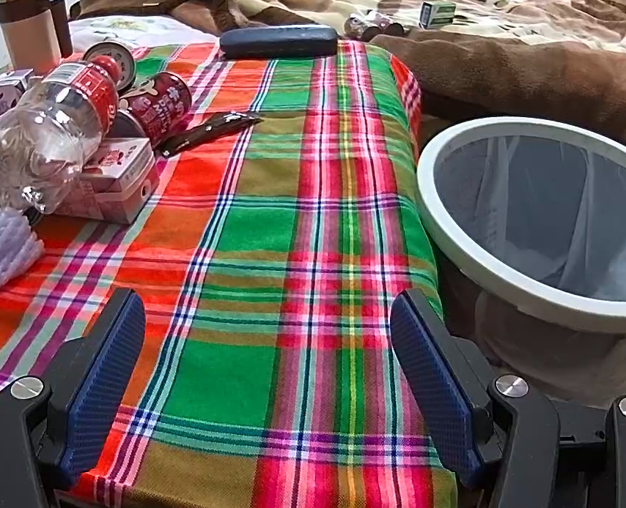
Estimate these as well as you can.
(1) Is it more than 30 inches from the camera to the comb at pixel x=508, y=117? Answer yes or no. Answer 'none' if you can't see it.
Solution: none
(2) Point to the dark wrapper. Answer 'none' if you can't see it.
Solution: x=212, y=128
